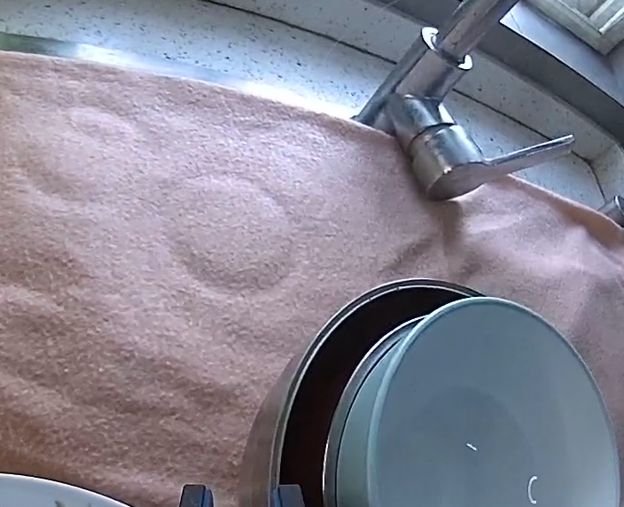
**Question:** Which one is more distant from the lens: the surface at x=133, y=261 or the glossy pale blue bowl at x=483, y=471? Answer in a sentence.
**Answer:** The surface at x=133, y=261 is the more distant one.

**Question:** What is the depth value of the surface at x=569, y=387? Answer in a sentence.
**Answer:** It's roughly 164 mm from the lens.

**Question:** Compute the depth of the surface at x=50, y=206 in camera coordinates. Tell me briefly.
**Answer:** About 210 mm from the camera.

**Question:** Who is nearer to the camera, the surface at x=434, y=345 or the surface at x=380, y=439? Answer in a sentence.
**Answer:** The surface at x=380, y=439 is nearer the lens.

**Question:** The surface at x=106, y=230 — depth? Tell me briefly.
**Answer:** 217 mm from the camera.

